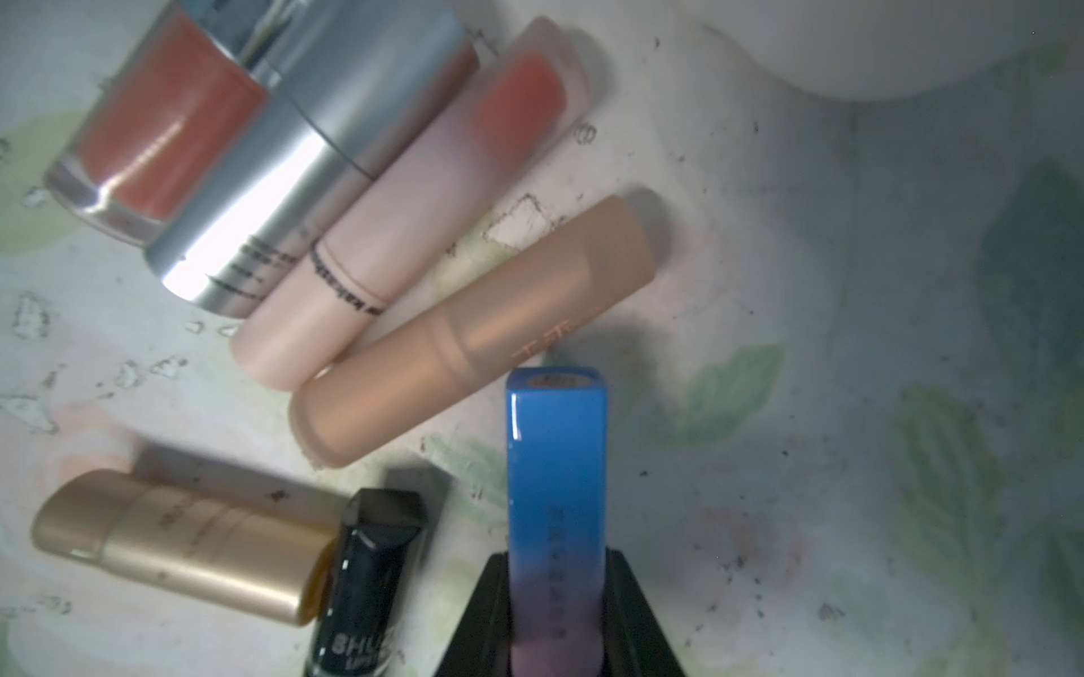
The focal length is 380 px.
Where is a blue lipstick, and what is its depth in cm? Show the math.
Position in the image: (556, 469)
Endpoints: (508, 521), (605, 521)
Apparent size = 605 - 508 = 97 px
Actual size ≈ 1.8 cm
Depth = focal length × actual size / apparent size = 380 × 1.8 / 97 = 7.1 cm
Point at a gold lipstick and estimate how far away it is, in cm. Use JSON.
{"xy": [175, 545], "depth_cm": 8.8}
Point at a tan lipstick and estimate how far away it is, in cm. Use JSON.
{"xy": [469, 346], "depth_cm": 8.1}
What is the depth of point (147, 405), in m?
0.102
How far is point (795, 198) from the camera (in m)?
0.092
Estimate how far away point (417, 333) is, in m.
0.083
